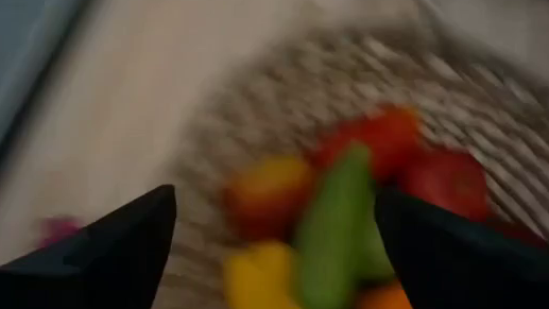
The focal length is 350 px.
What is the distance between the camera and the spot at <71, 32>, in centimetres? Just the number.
39.5
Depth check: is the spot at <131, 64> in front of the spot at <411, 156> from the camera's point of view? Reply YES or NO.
NO
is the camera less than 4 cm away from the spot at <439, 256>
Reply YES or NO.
NO
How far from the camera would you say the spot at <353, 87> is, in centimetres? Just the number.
31.0
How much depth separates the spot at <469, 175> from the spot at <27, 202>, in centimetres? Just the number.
4.6
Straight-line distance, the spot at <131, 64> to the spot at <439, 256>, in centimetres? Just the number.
39.4
